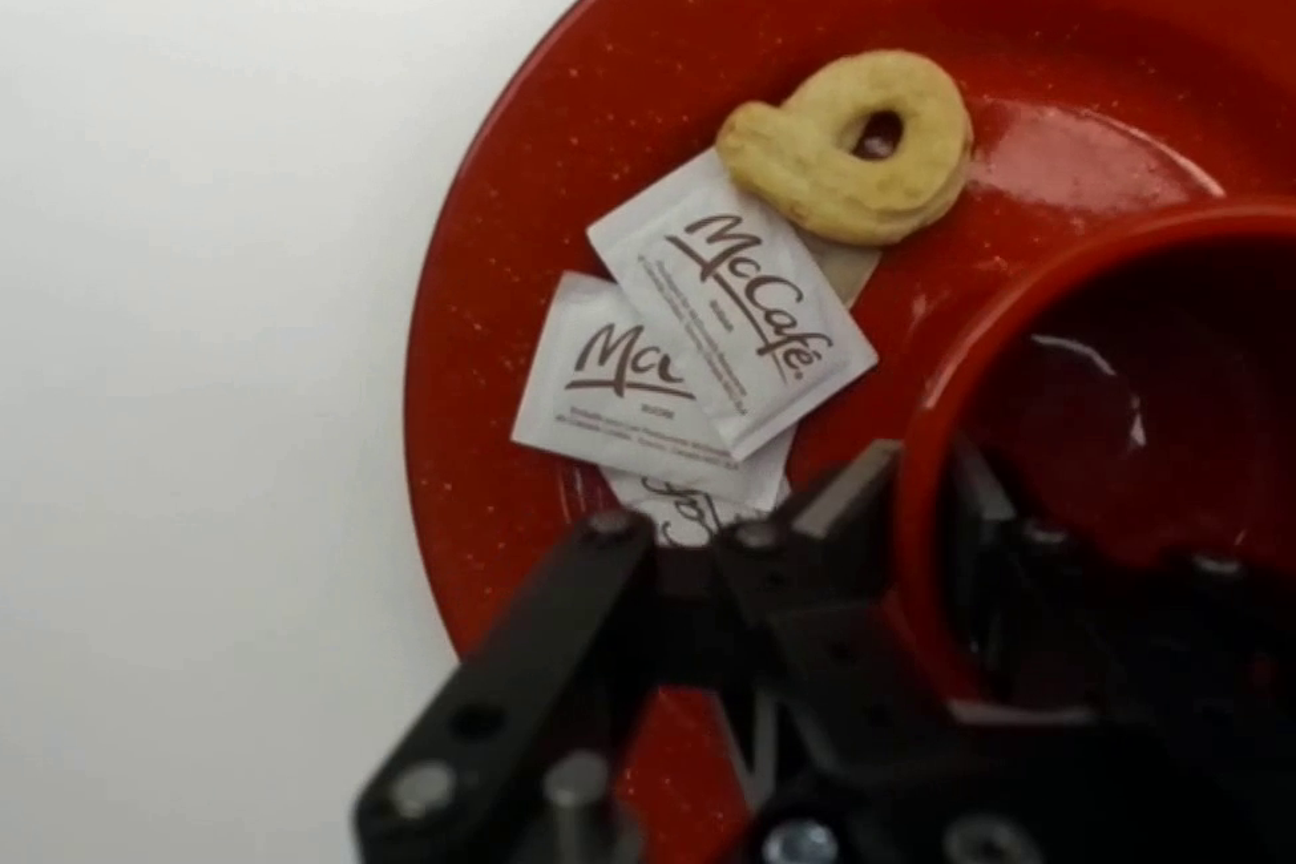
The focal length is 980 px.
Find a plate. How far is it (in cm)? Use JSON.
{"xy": [1192, 51], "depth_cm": 21.2}
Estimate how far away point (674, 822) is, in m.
0.108
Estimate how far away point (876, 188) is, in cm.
21.3
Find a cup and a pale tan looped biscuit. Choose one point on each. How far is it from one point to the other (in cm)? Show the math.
Cup: at (1263, 387), depth ≈ 20.1 cm
Pale tan looped biscuit: at (862, 201), depth ≈ 21.4 cm
Gap across the image ≈ 9.1 cm
Depth gap = 21.4 - 20.1 = 1.3 cm
Straight-line distance = sqrt(gap across the image^2 + depth gap^2) = sqrt(9.1^2 + 1.3^2) = 9.2 cm
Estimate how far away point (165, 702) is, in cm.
26.3
